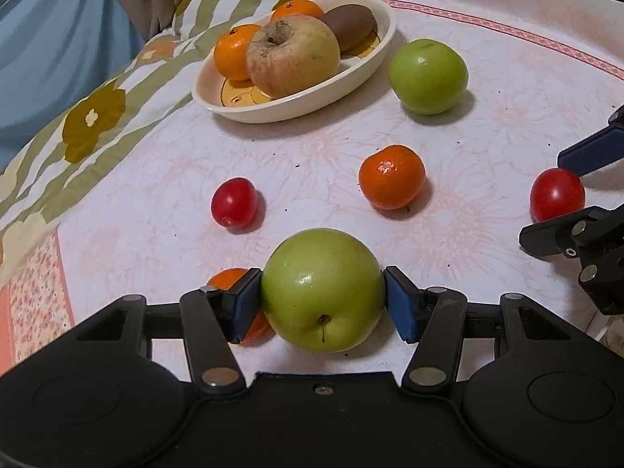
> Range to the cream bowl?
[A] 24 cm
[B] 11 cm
A
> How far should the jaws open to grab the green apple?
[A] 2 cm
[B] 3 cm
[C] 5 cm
C
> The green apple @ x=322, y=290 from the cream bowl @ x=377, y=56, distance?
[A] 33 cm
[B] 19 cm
B
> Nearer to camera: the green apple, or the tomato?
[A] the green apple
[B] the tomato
A
